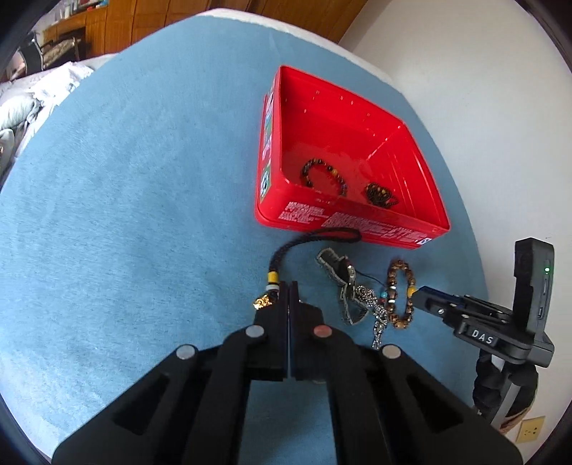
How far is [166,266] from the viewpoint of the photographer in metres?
0.159

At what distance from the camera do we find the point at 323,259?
0.209 meters

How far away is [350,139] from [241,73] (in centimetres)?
23.3

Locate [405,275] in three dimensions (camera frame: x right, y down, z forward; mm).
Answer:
(158, 57, 258)

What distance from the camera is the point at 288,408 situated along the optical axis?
143mm

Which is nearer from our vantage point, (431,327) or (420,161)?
(431,327)

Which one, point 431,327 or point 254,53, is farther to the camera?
point 254,53

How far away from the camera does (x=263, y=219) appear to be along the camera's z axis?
20.2cm

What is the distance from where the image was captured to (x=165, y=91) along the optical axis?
0.777 feet

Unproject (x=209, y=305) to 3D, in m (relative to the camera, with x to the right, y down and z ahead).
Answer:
(-0.060, 0.058, 0.159)

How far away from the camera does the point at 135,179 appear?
0.175 meters

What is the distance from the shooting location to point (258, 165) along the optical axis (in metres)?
0.235

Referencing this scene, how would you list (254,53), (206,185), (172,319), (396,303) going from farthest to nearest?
(254,53) → (396,303) → (206,185) → (172,319)

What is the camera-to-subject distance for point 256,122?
0.269 meters

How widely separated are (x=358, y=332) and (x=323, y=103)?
332 mm

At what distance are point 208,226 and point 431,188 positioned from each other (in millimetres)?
308

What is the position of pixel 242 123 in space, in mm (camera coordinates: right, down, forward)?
(-57, -141, 258)

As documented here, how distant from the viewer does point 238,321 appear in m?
0.163

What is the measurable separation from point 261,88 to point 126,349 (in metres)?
0.393

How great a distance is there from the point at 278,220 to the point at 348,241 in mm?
88

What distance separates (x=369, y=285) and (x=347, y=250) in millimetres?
47

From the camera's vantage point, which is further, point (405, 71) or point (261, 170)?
point (405, 71)

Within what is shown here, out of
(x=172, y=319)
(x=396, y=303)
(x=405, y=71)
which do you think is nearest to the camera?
(x=172, y=319)
